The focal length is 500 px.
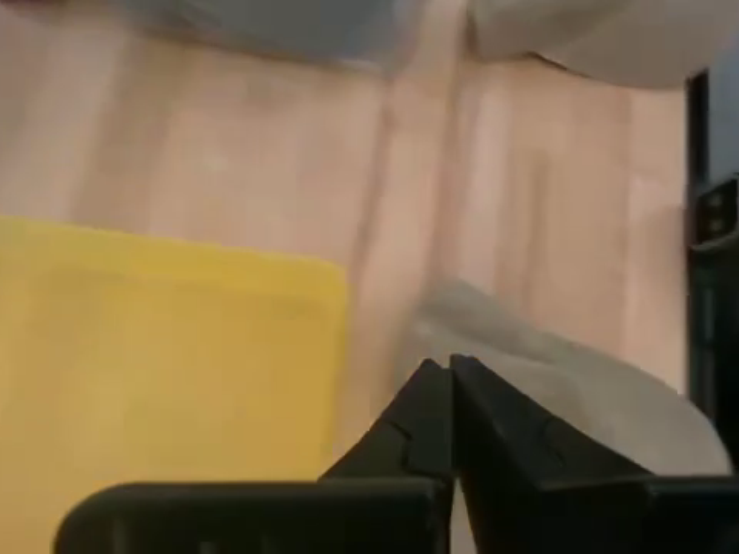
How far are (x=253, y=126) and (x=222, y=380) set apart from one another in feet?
0.586

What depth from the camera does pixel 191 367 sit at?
32.1cm

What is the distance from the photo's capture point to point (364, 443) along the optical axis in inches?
2.62

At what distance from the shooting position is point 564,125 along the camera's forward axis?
1.231ft

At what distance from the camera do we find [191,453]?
0.309 m

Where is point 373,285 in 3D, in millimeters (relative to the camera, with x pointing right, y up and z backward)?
(3, -6, -343)

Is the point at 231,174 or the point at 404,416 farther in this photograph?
the point at 231,174

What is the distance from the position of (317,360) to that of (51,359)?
164 mm

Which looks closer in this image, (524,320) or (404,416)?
(404,416)

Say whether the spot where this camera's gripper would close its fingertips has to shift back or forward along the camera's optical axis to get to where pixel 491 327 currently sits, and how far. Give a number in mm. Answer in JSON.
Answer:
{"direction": "forward", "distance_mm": 214}

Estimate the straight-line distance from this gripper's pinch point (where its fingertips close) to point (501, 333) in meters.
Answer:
0.222

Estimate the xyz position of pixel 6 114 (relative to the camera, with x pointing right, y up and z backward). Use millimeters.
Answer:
(-250, 112, -358)

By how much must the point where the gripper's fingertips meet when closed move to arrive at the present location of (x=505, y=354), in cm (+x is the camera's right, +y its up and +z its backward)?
(6.7, -2.7, -19.1)

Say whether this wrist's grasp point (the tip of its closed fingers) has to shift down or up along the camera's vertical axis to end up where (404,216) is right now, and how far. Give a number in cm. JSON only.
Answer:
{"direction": "up", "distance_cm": 6.3}

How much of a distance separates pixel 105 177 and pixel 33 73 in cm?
10.1

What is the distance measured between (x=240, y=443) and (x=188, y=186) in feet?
0.572

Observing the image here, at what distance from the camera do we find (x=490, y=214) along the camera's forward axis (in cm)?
35.7

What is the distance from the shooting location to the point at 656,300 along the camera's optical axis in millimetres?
348

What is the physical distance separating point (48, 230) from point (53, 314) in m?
0.054

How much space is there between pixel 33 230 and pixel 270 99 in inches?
7.07

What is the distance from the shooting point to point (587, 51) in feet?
1.291

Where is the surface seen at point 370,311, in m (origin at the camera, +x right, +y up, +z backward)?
(0.001, -0.024, -0.340)

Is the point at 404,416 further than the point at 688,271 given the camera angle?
No

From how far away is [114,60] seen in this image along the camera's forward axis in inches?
14.68

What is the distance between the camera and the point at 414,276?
0.346m
